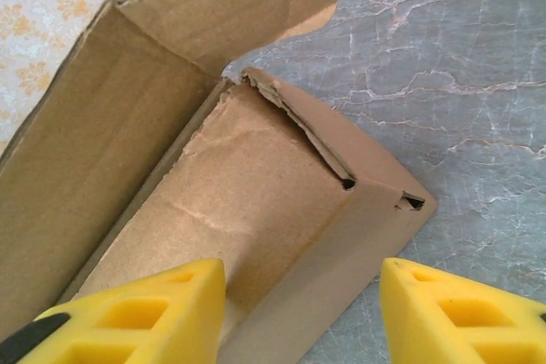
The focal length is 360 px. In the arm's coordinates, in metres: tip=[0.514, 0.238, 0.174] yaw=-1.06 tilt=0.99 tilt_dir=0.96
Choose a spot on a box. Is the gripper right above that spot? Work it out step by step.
Box: pixel (251, 187)
Going straight down, the gripper lands at: (446, 283)
Offset right in the picture ≈ -0.016 m
Offset up in the picture ≈ 0.025 m
Picture right, in the arm's axes = (cos(yaw), sin(yaw)) = (cos(-1.06), sin(-1.06)) = (0.489, -0.872)
Picture up, in the arm's axes = (-sin(yaw), cos(yaw)) = (0.872, 0.489)
Move = offset right * picture right + offset up * picture up = -0.016 * (0.489, -0.872) + 0.025 * (0.872, 0.489) = (0.014, 0.026) m
New position = tip + move = (0.514, 0.238) + (0.014, 0.026) = (0.528, 0.264) m
Distance to move = sqrt(0.014^2 + 0.026^2) = 0.030 m
Lined up (within 0.02 m)? 0.030 >= 0.02, so no
